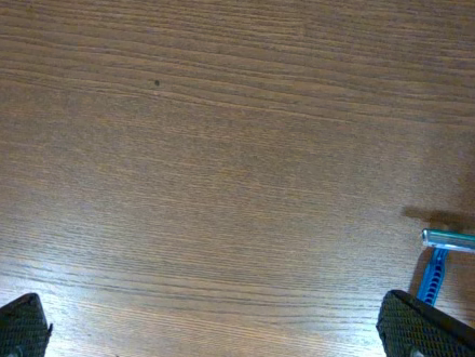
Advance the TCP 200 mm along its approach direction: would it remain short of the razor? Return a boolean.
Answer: False
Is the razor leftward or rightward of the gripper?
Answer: right
